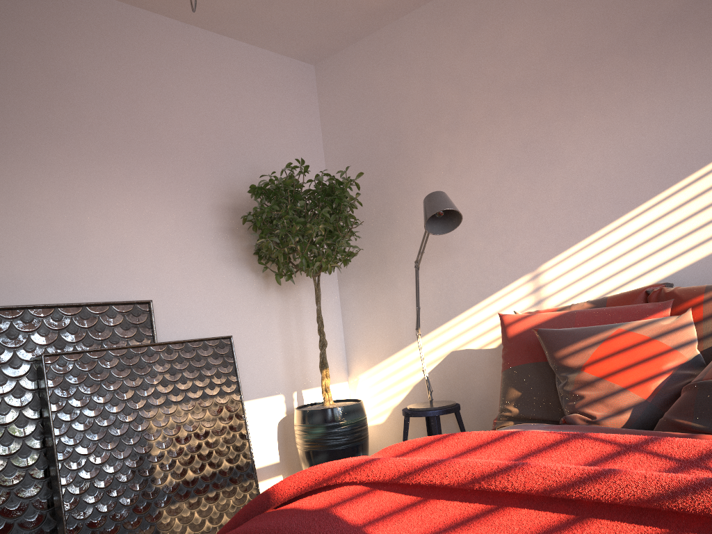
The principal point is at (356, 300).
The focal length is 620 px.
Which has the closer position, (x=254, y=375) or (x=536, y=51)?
(x=536, y=51)

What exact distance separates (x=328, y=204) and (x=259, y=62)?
4.16 ft

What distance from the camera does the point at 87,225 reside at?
3.12 metres

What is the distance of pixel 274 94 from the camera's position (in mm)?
4164

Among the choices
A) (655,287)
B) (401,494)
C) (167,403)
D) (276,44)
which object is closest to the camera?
(401,494)

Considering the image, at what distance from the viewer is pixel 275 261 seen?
3.70 metres

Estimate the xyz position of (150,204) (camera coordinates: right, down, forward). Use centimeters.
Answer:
(-113, -53, 339)

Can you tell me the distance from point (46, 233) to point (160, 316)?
706mm

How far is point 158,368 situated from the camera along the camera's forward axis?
3.13 meters

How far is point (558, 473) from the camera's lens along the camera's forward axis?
1.20 m

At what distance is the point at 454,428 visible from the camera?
12.3 feet

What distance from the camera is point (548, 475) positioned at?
1210mm

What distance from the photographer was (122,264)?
3237 mm

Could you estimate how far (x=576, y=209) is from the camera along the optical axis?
10.5ft

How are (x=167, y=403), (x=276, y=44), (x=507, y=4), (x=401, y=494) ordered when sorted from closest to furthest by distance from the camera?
(x=401, y=494), (x=167, y=403), (x=507, y=4), (x=276, y=44)

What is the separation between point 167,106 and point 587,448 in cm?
302

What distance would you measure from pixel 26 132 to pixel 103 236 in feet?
1.94

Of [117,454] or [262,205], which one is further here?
[262,205]

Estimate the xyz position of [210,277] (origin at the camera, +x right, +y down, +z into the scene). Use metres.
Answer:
(-0.86, -0.14, 3.62)

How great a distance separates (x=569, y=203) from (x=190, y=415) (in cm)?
226

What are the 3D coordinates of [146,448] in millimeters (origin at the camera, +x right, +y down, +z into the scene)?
(-1015, 713, 2981)

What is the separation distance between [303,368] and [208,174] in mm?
1370

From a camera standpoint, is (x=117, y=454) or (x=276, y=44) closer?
(x=117, y=454)
